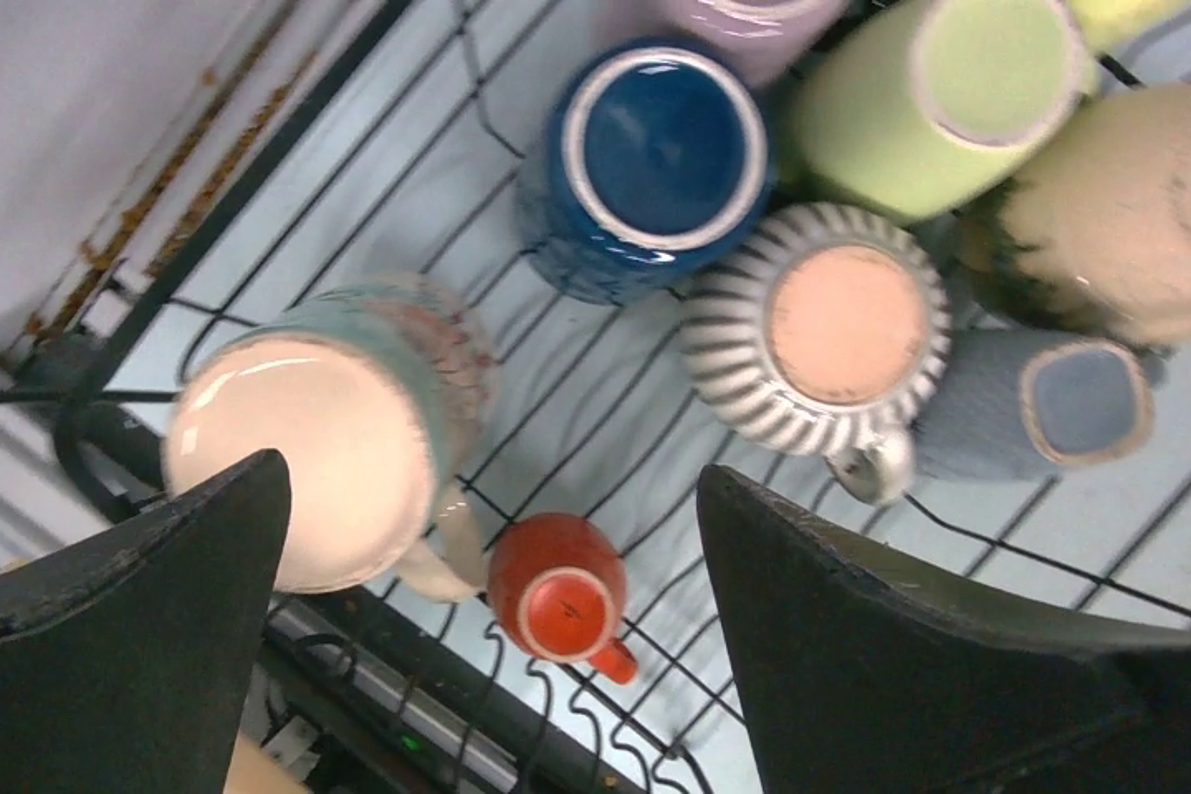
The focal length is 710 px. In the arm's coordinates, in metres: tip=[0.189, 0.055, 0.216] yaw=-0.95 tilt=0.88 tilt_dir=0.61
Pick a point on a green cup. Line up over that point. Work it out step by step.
Green cup: at (948, 90)
Spot straight below the gripper: (493, 435)
Gap right in the picture ~ 0.152 m
Gap up in the picture ~ 0.118 m
Picture right, in the arm's axes = (cos(yaw), sin(yaw)) = (cos(-0.95), sin(-0.95)) = (0.582, -0.813)
Picture up, in the arm's axes = (-sin(yaw), cos(yaw)) = (0.813, 0.582)
Move = gap right * picture right + gap up * picture up = 0.152 * (0.582, -0.813) + 0.118 * (0.813, 0.582) = (0.184, -0.055) m
Goal = tip + move = (0.189, 0.055) + (0.184, -0.055) = (0.373, 0.000) m
Length of the move = sqrt(0.184**2 + (-0.055)**2) = 0.192 m
Lined up to begin with (within 0.02 m)? 0.192 >= 0.02, so no
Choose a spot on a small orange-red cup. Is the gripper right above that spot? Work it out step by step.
Small orange-red cup: at (558, 591)
Spot straight below the gripper: (493, 435)
Gap right in the picture ~ 0.026 m
Gap up in the picture ~ -0.059 m
Picture right, in the arm's axes = (cos(yaw), sin(yaw)) = (cos(-0.95), sin(-0.95)) = (0.582, -0.813)
Picture up, in the arm's axes = (-sin(yaw), cos(yaw)) = (0.813, 0.582)
Move = gap right * picture right + gap up * picture up = 0.026 * (0.582, -0.813) + (-0.059) * (0.813, 0.582) = (-0.033, -0.055) m
Goal = tip + move = (0.189, 0.055) + (-0.033, -0.055) = (0.156, 0.000) m
Length of the move = sqrt((-0.033)**2 + (-0.055)**2) = 0.064 m
Lined up (within 0.02 m)? 0.064 >= 0.02, so no
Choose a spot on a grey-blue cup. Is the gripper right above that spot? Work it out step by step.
Grey-blue cup: at (1041, 409)
Spot straight below the gripper: (493, 435)
Gap right in the picture ~ 0.192 m
Gap up in the picture ~ 0.012 m
Picture right, in the arm's axes = (cos(yaw), sin(yaw)) = (cos(-0.95), sin(-0.95)) = (0.582, -0.813)
Picture up, in the arm's axes = (-sin(yaw), cos(yaw)) = (0.813, 0.582)
Move = gap right * picture right + gap up * picture up = 0.192 * (0.582, -0.813) + 0.012 * (0.813, 0.582) = (0.121, -0.149) m
Goal = tip + move = (0.189, 0.055) + (0.121, -0.149) = (0.310, -0.094) m
Length of the move = sqrt(0.121**2 + (-0.149)**2) = 0.192 m
Lined up (within 0.02 m)? 0.192 >= 0.02, so no
